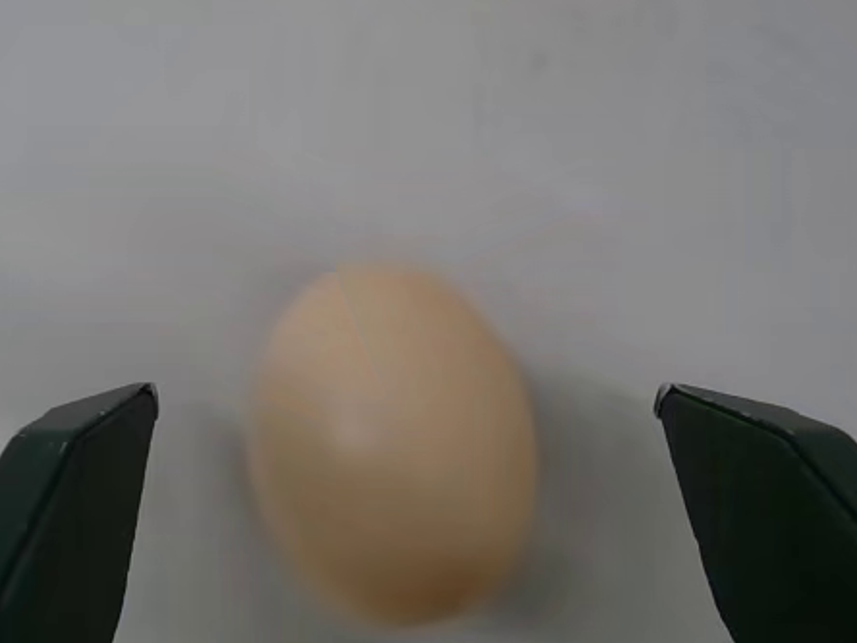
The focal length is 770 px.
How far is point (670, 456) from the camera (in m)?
0.10
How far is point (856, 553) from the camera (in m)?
0.07
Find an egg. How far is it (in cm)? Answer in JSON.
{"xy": [394, 441], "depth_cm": 9.1}
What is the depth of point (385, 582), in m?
0.09
